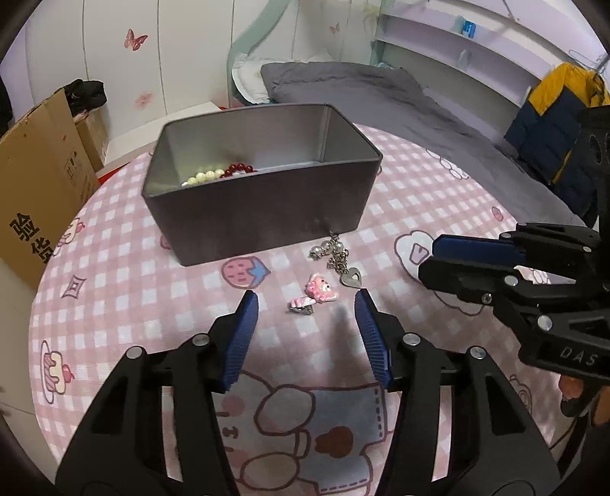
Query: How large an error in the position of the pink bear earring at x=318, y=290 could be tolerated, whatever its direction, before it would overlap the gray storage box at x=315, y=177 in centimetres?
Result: 2.5
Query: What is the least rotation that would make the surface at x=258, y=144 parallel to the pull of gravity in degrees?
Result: 1
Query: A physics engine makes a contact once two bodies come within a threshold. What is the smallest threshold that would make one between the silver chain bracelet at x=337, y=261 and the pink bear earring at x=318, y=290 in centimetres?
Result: 1.0
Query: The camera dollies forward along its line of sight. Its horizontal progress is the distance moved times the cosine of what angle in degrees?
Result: 55
